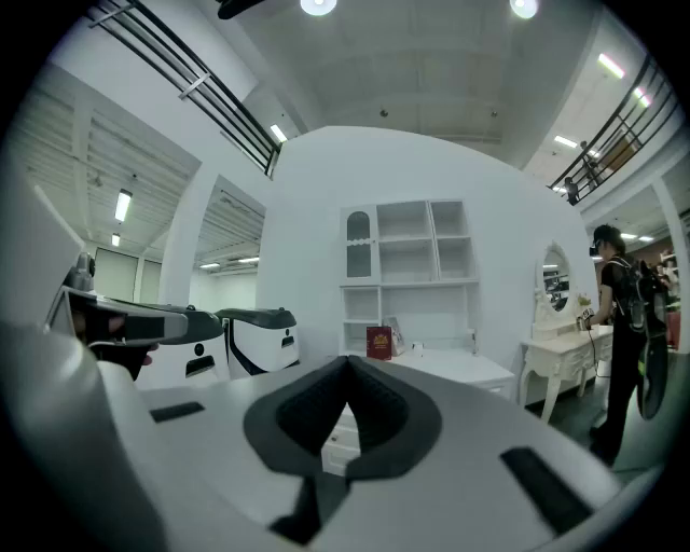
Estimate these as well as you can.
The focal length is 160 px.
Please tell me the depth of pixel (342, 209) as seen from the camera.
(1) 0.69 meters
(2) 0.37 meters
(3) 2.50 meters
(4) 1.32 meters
(4)
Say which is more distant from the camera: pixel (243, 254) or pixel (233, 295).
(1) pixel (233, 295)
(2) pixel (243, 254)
(1)
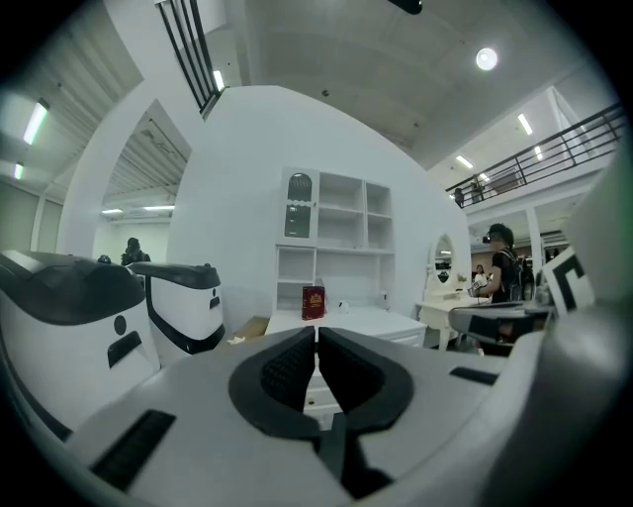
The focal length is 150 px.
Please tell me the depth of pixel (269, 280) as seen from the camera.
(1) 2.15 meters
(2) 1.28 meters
(2)
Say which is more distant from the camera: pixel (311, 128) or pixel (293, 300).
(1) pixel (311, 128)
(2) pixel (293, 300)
(1)
